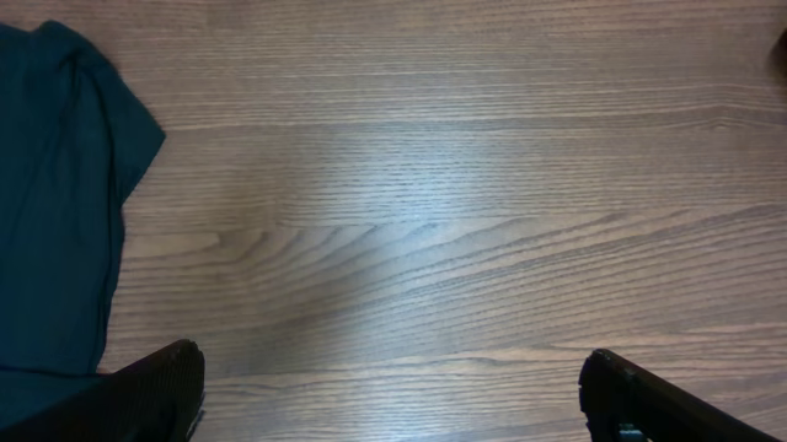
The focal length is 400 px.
### How far does the dark cloth seen at (80, 133) lie from the point of view of this shot? Roughly is fine.
298 mm.

### What's the lateral misalignment of the dark cloth seen at (80, 133) relative to the jaws? Roughly is fine.
Left 237 mm.

